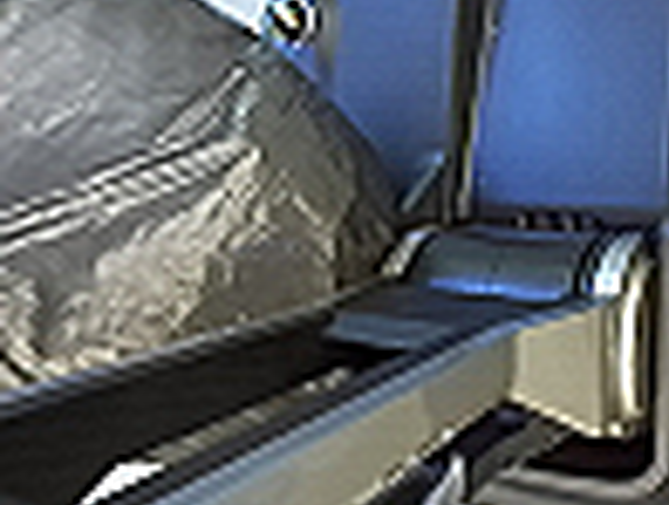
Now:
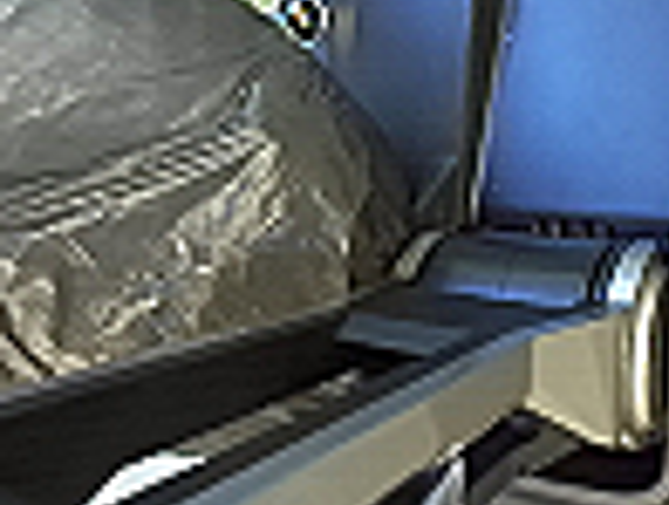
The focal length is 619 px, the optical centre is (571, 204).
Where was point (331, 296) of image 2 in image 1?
[317, 297]
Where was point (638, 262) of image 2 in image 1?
[624, 255]
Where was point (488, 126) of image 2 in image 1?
[474, 121]
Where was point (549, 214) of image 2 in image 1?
[536, 208]
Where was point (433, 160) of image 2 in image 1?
[419, 158]
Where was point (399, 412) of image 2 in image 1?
[380, 406]
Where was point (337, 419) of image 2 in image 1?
[324, 412]
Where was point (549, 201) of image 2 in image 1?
[537, 195]
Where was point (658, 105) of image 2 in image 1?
[643, 99]
